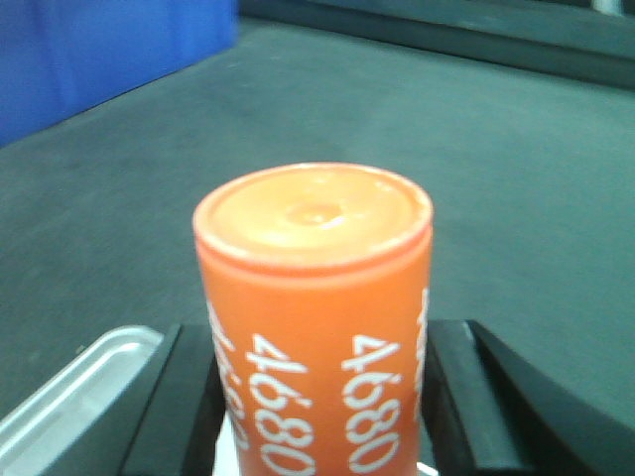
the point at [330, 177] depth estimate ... 4 inches
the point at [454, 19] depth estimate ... 28 inches
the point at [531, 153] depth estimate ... 20 inches
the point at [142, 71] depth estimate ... 22 inches
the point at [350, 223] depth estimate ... 3 inches
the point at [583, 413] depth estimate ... 3 inches
